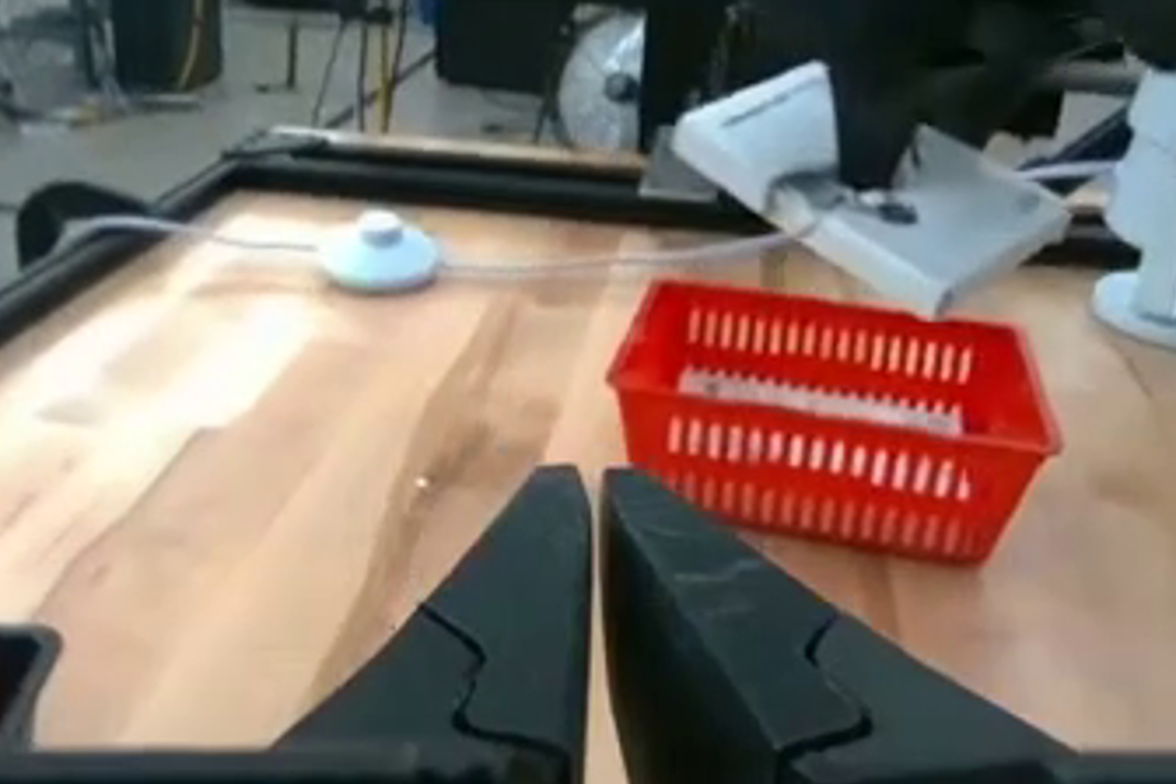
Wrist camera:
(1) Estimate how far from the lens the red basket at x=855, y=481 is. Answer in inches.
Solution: 16.3 inches.
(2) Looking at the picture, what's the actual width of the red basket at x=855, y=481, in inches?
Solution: 5.9 inches.
